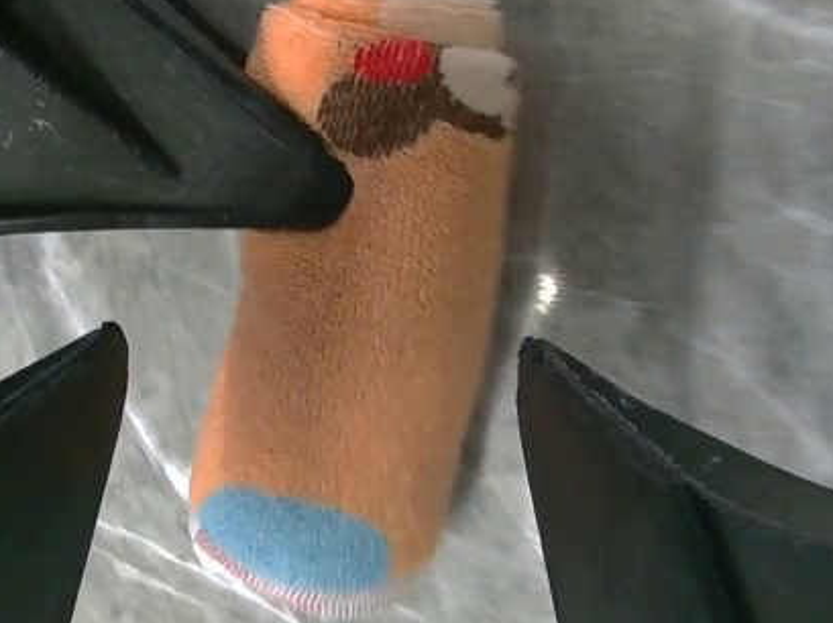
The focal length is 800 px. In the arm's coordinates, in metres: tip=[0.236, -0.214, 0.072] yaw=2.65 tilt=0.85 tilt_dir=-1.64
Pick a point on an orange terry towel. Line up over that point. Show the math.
Orange terry towel: pixel (347, 385)
Going straight down, the gripper lands at: (350, 338)
Error right in the image ≈ -0.001 m
Error up in the image ≈ -0.009 m
Image right, in the arm's axes = (cos(yaw), sin(yaw)) = (cos(2.65), sin(2.65)) = (-0.882, 0.472)
Image up, in the arm's axes = (-sin(yaw), cos(yaw)) = (-0.472, -0.882)
Move = error right * image right + error up * image up = -0.001 * (-0.882, 0.472) + (-0.009) * (-0.472, -0.882) = (0.005, 0.007) m
Goal = tip + move = (0.236, -0.214) + (0.005, 0.007) = (0.241, -0.207) m
Length of the move = sqrt(0.005^2 + 0.007^2) = 0.009 m
Lined up to begin with (within 0.02 m)? 0.009 < 0.02, so yes
